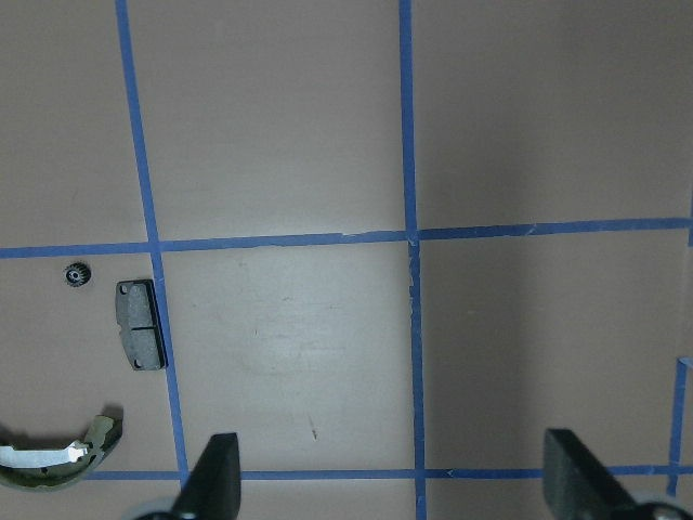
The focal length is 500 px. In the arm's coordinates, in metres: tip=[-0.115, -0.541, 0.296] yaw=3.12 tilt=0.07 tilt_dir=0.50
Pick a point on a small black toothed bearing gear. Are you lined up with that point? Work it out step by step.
Small black toothed bearing gear: at (78, 273)
Where the gripper would land: (386, 274)
Error right in the picture ≈ -0.290 m
Error up in the picture ≈ 0.006 m
Picture right, in the arm's axes = (cos(yaw), sin(yaw)) = (cos(3.12), sin(3.12)) = (-1.000, 0.022)
Picture up, in the arm's axes = (-sin(yaw), cos(yaw)) = (-0.022, -1.000)
Move = error right * picture right + error up * picture up = -0.290 * (-1.000, 0.022) + 0.006 * (-0.022, -1.000) = (0.290, -0.012) m
Goal = tip + move = (-0.115, -0.541) + (0.290, -0.012) = (0.175, -0.553) m
Distance to move = sqrt(0.290^2 + (-0.012)^2) = 0.290 m
Lined up (within 0.02 m)? 0.290 >= 0.02, so no
